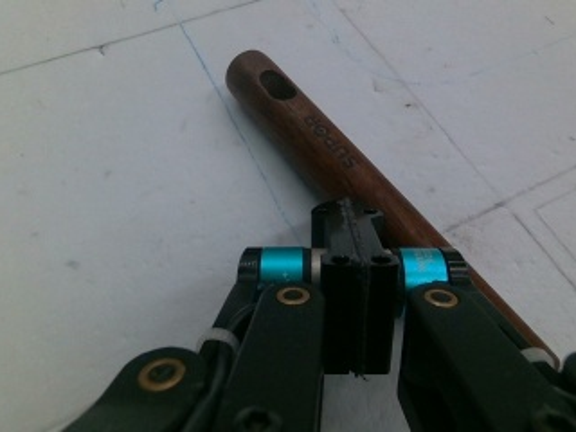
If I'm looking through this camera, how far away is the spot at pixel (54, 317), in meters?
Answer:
Looks like 0.106m.
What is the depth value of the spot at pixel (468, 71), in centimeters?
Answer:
Looks like 14.9cm.
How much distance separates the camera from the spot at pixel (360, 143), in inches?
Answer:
I'd estimate 5.2in.
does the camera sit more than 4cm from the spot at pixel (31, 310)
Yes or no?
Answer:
Yes
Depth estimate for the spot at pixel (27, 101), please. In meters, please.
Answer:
Its depth is about 0.144m.
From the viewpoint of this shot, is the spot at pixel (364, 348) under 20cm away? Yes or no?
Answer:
Yes
